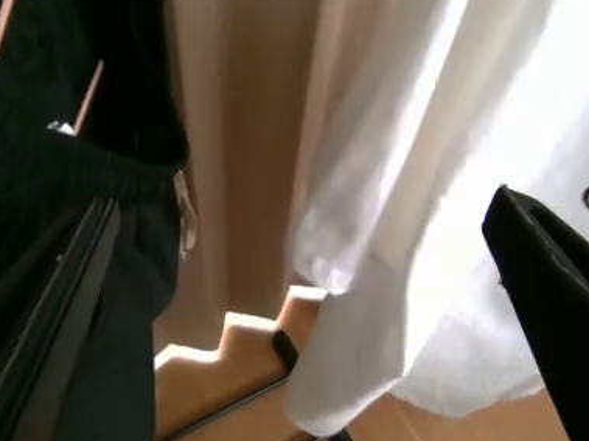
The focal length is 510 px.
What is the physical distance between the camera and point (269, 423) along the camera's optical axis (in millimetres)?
1186

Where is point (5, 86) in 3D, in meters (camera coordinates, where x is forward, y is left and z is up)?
(0.238, 0.141, 0.066)

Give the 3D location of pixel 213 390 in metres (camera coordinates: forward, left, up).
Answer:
(1.214, 0.200, -0.416)

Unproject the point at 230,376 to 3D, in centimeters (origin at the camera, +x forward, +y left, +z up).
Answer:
(124.2, 16.1, -39.0)

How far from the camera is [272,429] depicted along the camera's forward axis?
117.6 centimetres

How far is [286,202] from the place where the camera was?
3.265 ft

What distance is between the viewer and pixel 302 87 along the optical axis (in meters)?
0.790

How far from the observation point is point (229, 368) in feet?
4.117

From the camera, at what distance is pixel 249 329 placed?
1334mm

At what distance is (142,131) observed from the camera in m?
0.391

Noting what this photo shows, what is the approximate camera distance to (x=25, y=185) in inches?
9.83

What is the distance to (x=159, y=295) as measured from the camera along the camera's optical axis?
41.5 centimetres
